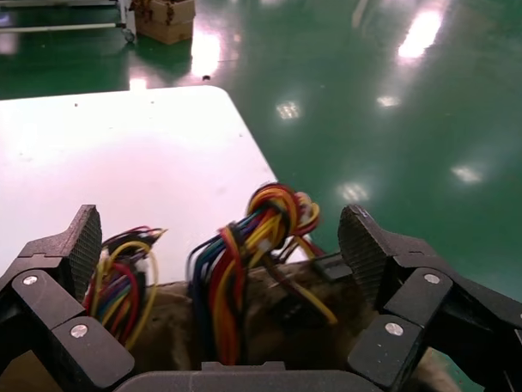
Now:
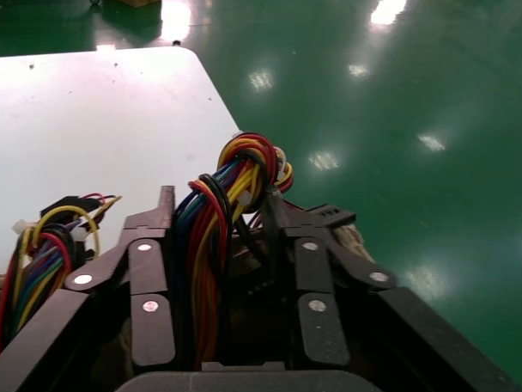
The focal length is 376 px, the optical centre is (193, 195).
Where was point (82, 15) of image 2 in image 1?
[118, 53]
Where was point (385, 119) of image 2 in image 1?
[415, 151]
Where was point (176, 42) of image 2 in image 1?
[206, 77]
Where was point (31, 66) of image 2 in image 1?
[75, 105]
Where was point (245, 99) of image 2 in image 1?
[274, 130]
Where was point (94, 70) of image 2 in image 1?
[131, 107]
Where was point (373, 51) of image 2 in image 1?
[402, 84]
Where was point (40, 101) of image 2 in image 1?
[84, 137]
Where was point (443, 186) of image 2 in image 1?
[479, 220]
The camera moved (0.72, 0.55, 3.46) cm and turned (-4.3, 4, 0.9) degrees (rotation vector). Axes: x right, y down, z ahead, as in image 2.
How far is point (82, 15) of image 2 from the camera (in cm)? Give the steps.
In image 1: (118, 53)
Lens distortion: small
Without the rotation = (118, 53) rotated by (4.3, -4, -0.9) degrees = (85, 18)
Parallax in x = 85 − 82 = 3 px, too small to triangulate
Depth by eye ≈ 238.4 cm
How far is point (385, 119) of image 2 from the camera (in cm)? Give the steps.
In image 1: (415, 151)
Lens distortion: small
Without the rotation = (415, 151) rotated by (4.3, -4, -0.9) degrees = (382, 121)
Parallax in x = 382 − 385 = -3 px, too small to triangulate
Depth by eye ≈ 185.3 cm
